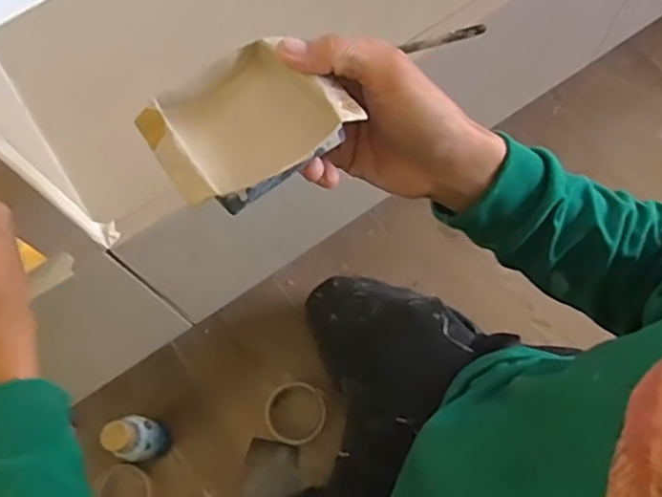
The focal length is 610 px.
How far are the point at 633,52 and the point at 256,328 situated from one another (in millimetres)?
865

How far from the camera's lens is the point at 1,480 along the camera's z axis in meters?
0.324

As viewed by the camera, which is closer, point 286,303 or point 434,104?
point 434,104

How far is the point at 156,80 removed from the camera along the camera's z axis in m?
0.617

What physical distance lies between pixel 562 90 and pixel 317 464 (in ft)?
2.538

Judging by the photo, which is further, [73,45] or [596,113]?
[596,113]

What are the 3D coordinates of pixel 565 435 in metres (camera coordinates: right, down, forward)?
(0.121, 0.096, 0.318)

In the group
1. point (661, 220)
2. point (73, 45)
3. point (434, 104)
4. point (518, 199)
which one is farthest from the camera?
point (73, 45)

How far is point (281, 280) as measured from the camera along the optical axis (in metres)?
1.061

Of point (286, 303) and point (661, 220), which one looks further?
point (286, 303)

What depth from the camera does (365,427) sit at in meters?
0.689

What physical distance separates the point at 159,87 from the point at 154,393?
0.531 m

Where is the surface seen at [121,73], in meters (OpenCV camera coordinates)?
(-0.211, -0.176, 0.612)

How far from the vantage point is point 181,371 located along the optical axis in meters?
0.968

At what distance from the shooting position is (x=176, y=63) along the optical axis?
63.1 cm

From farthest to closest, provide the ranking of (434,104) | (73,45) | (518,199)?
(73,45) → (518,199) → (434,104)

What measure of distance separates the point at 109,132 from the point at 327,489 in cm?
43.0

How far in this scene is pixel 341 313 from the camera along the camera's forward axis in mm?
861

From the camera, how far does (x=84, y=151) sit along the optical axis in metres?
0.586

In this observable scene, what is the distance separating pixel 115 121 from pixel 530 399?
0.451 m

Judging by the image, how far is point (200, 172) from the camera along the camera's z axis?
12.35 inches

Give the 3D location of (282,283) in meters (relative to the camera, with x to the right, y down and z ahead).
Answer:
(-0.084, 0.060, 1.055)

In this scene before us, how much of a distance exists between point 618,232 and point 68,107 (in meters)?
0.500
